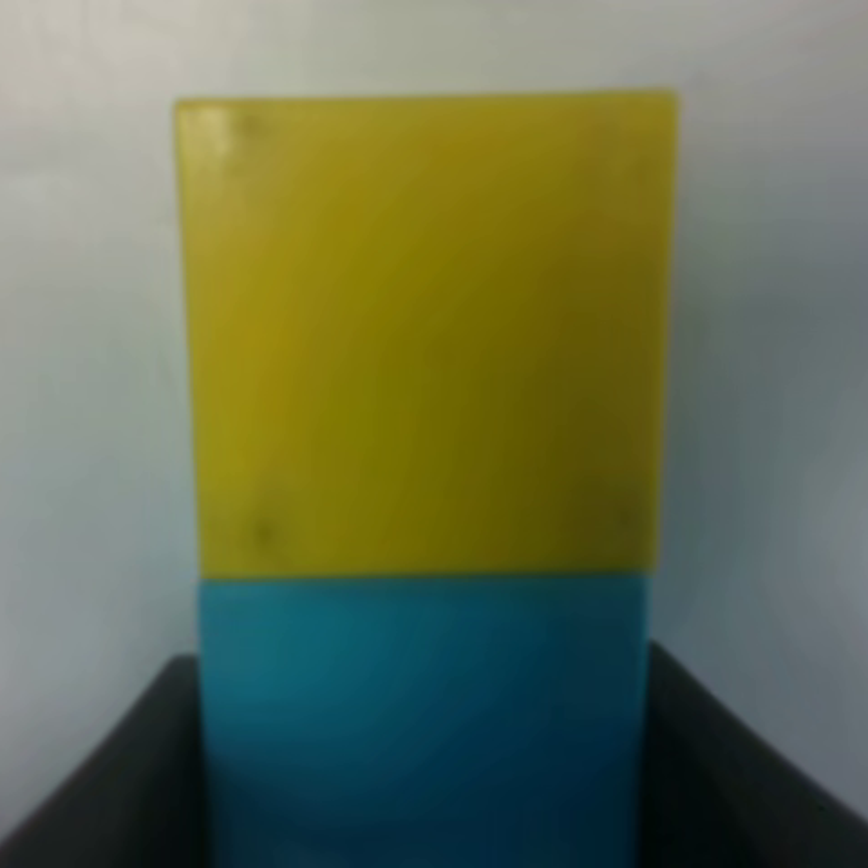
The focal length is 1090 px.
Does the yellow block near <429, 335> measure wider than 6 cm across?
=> no
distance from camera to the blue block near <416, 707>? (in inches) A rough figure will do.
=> 4 in
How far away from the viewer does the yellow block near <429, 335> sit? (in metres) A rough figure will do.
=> 0.10 m
